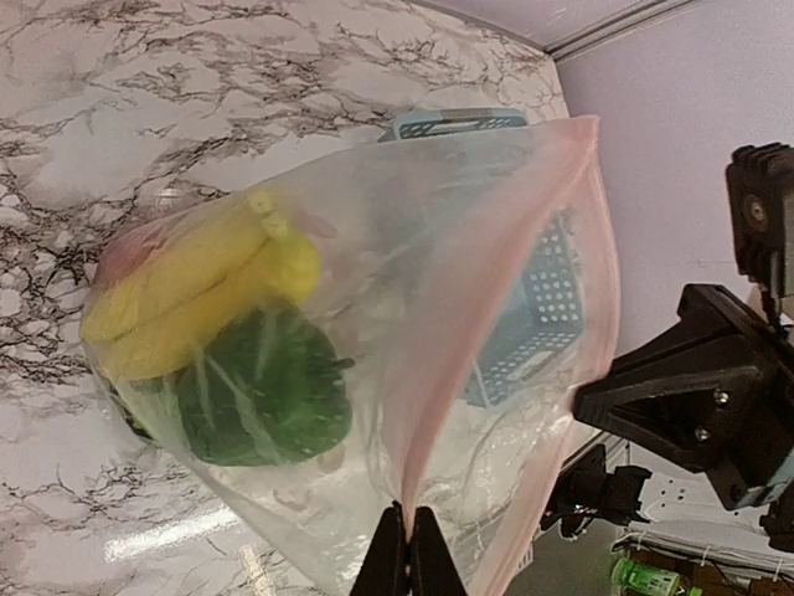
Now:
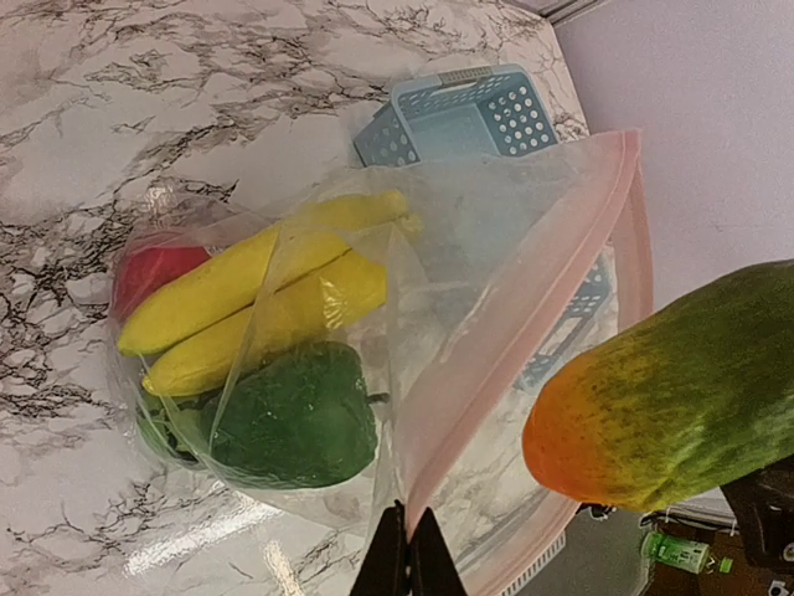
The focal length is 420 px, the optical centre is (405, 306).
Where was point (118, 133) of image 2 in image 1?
[142, 136]
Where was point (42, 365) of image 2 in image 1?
[55, 336]
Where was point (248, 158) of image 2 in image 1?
[257, 169]
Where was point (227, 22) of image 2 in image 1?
[247, 44]
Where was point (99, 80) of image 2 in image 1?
[129, 86]
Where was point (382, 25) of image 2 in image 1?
[389, 55]
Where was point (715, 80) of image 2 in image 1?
[705, 121]
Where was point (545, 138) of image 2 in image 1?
hidden
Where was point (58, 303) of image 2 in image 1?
[76, 282]
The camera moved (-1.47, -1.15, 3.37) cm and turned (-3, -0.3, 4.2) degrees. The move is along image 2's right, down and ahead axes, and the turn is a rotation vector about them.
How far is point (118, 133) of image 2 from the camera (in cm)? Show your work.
In image 1: (142, 136)
Lens distortion: too large to triangulate
Estimated depth ≈ 25.1 cm
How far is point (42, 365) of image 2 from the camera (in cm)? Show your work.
In image 1: (55, 336)
Lens distortion: too large to triangulate
Estimated depth ≈ 21.6 cm
